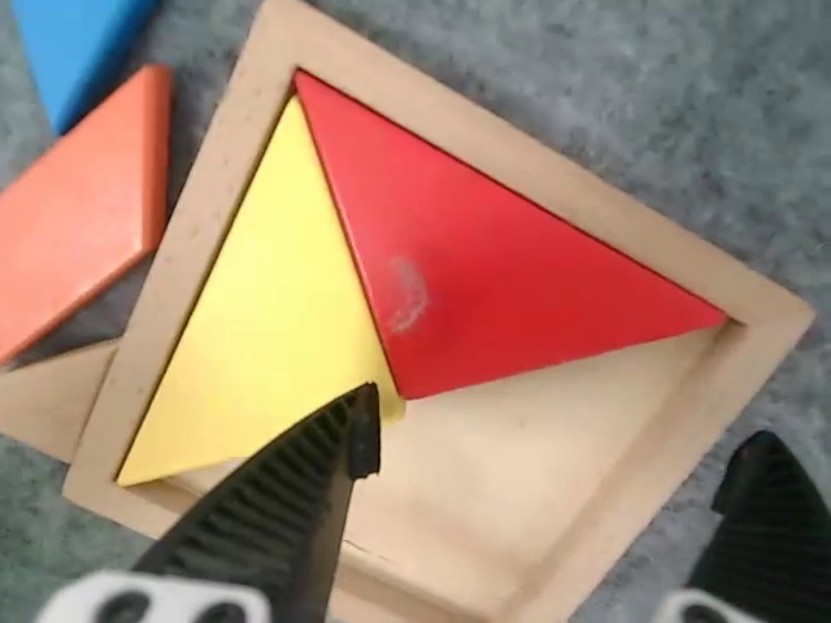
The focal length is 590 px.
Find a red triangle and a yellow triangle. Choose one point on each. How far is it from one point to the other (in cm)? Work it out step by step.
Red triangle: pixel (486, 288), depth ≈ 12.7 cm
Yellow triangle: pixel (278, 340), depth ≈ 14.0 cm
Gap in the image plane ≈ 4.9 cm
Depth gap = 14.0 − 12.7 = 1.3 cm
Total distance = √(gap in the image plane² + depth gap²) = √(4.9² + 1.3²) = 5.1 cm
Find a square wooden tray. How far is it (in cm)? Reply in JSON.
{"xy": [517, 486], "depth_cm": 15.1}
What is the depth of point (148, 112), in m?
0.120
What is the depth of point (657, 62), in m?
0.120
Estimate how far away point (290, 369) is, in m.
0.142
